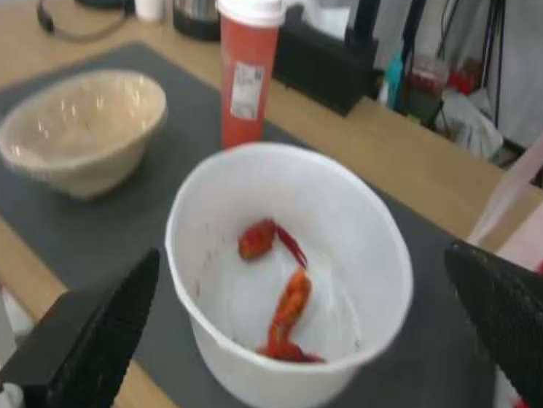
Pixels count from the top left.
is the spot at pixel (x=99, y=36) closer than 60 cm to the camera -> no
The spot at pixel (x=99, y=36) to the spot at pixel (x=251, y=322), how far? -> 63.2 cm
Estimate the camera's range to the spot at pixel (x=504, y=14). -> 225.3 cm
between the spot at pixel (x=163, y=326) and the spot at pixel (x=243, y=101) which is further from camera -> the spot at pixel (x=243, y=101)
